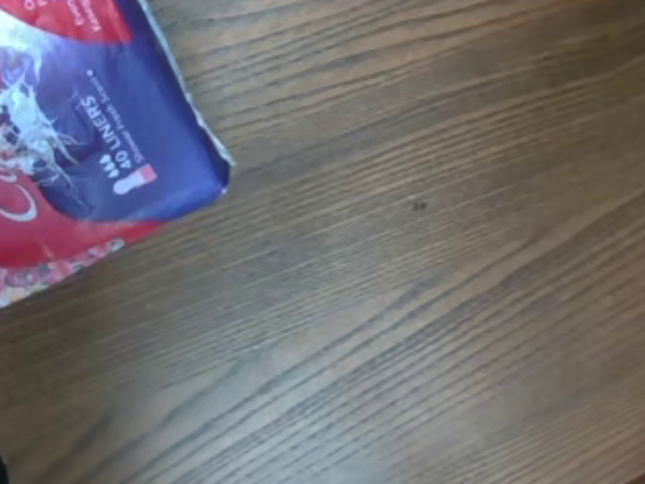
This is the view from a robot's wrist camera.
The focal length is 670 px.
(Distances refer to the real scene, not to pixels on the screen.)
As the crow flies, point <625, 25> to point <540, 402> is 219 mm.
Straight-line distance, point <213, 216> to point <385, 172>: 88 mm.
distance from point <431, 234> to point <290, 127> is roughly 94 mm
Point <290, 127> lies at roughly 324 mm from the camera.
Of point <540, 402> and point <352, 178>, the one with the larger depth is point <540, 402>.
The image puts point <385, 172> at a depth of 341 mm.
